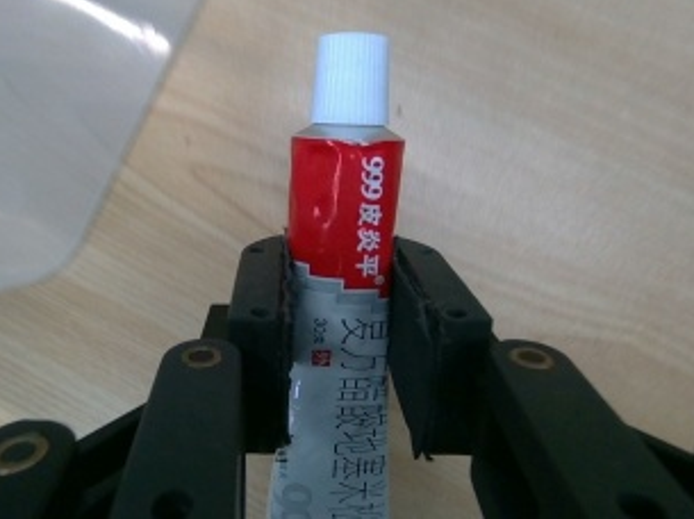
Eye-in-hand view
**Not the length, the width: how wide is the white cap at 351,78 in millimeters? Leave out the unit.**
14

